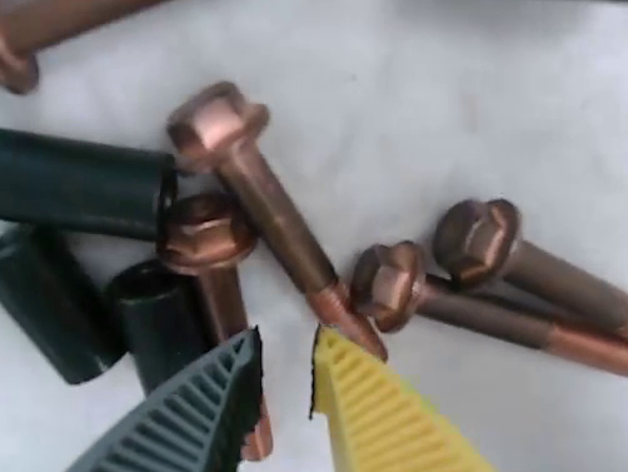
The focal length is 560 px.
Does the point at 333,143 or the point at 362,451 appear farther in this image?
the point at 333,143

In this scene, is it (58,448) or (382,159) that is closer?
(382,159)

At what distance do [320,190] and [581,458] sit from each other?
0.360 feet

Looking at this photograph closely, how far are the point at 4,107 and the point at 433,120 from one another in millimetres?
91

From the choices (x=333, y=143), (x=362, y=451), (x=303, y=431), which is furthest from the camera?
(x=303, y=431)

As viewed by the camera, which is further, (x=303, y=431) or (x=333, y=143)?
(x=303, y=431)

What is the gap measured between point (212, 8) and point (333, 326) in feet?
0.25

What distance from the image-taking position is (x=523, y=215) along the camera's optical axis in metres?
0.13

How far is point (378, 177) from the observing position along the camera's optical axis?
0.12 meters

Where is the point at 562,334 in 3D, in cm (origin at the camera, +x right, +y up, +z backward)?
(6.0, -2.4, -13.8)

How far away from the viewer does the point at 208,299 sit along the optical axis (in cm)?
12.8

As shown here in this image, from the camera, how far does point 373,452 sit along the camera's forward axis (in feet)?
0.30

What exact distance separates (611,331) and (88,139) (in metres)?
0.13

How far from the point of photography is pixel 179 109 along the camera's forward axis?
114 mm

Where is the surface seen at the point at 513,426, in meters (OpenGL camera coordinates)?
(0.055, -0.053, -0.156)

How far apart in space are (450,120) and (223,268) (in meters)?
0.06

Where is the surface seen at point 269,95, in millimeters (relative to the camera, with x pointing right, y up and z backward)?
(-9, 29, -118)

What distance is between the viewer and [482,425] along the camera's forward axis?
156 millimetres

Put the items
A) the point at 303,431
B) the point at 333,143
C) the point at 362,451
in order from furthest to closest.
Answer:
1. the point at 303,431
2. the point at 333,143
3. the point at 362,451

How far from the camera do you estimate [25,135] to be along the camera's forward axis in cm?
11.5

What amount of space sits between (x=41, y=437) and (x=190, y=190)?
0.10m

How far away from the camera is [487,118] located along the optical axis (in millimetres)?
119

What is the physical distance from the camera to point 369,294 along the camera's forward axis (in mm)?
128
